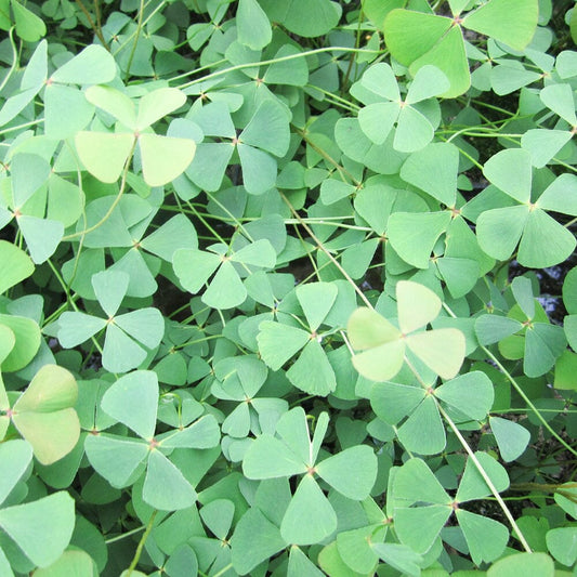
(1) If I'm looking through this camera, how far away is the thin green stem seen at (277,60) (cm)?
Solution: roughly 20.6 centimetres
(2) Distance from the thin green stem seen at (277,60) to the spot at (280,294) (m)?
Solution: roughly 0.058 metres
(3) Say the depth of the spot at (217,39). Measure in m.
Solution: roughly 0.223 metres
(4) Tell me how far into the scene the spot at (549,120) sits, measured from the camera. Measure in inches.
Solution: roughly 8.8 inches
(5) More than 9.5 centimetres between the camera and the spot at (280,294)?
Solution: yes
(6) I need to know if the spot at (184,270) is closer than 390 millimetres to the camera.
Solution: yes
